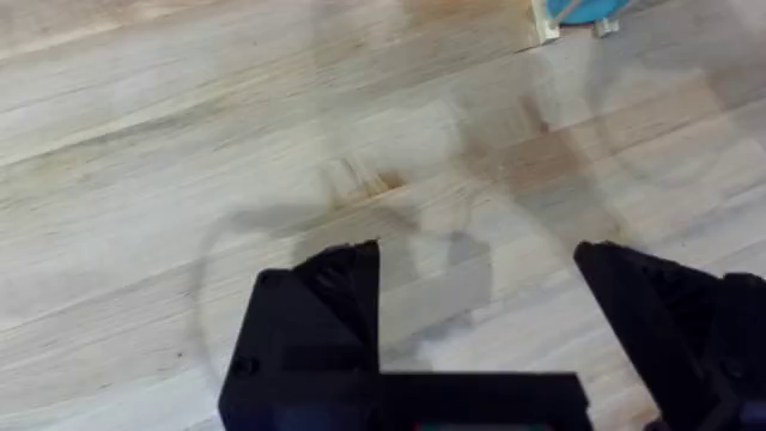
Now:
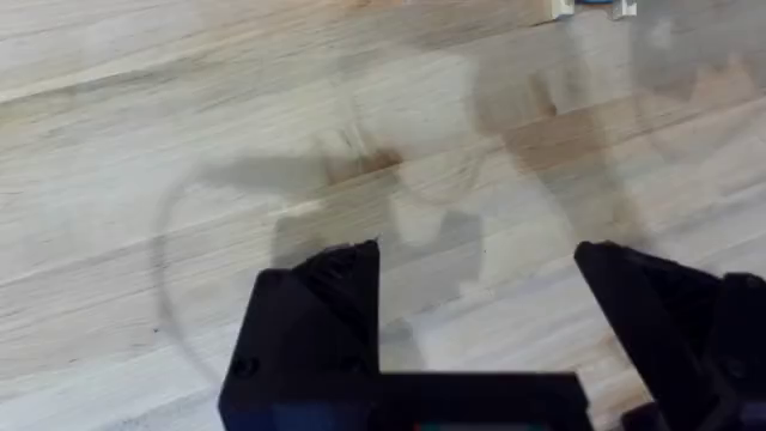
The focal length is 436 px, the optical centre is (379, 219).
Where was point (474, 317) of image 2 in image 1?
[484, 331]
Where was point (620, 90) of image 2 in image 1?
[609, 104]
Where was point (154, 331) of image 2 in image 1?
[179, 355]
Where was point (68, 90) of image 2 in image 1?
[100, 139]
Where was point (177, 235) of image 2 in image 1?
[198, 263]
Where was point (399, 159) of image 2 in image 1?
[400, 182]
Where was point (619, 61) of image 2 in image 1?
[605, 78]
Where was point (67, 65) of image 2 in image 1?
[99, 117]
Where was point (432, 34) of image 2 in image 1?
[424, 66]
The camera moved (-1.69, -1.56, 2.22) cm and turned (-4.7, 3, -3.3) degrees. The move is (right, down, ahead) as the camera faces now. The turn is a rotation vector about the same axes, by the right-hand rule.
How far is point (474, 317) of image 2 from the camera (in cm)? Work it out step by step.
Same point in image 1: (484, 331)
Lens distortion: small
Corrected for the turn = (484, 331) rotated by (4.7, -3, 3.3) degrees = (453, 298)
Disparity in x = 453 - 474 = -21 px
Pixels from centre = 453 - 379 = 74 px
Depth = (focal length × move right - pixels from centre × move ahead) / disparity = (436 × (-1.69) - 74 × 2.22) / (-21) = (-736.84 - 164.28) / (-21) = -901.12 / (-21) = 42.9 cm
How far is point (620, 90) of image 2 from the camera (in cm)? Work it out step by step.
Same point in image 1: (609, 104)
Lens distortion: small
Corrected for the turn = (609, 104) rotated by (4.7, -3, 3.3) degrees = (593, 81)
Disparity in x = 593 - 620 = -27 px
Pixels from centre = 593 - 379 = 214 px
Depth = (focal length × move right - pixels from centre × move ahead) / disparity = (436 × (-1.69) - 214 × 2.22) / (-27) = (-736.84 - 475.08) / (-27) = -1211.92 / (-27) = 44.9 cm
